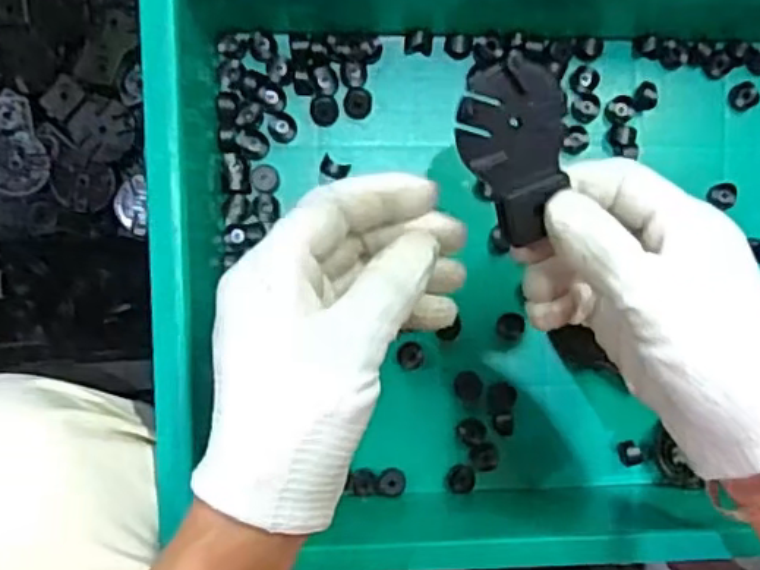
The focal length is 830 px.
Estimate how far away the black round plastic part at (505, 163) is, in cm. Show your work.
Edges: (513, 53), (516, 250)
True size ≈ 7.0 cm
Apparent size = √((516 − 513)² + (250 − 53)²) = 197 px
Distance from the camera = focal length × true size / apparent size = 830 × 7.0 / 197 = 29.5 cm
